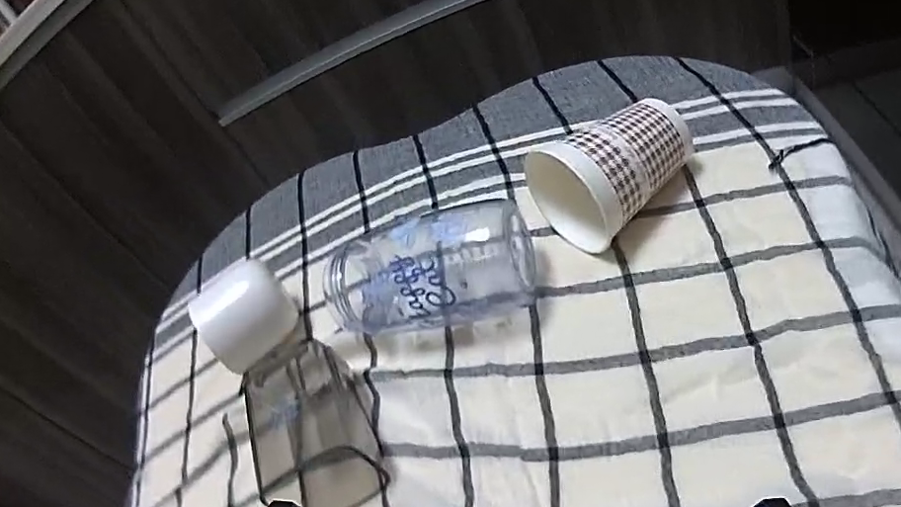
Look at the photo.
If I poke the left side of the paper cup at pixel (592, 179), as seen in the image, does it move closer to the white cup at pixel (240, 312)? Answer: No
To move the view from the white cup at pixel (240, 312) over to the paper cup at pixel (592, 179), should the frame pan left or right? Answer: Right
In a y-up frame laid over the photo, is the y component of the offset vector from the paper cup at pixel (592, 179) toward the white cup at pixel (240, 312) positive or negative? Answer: Negative
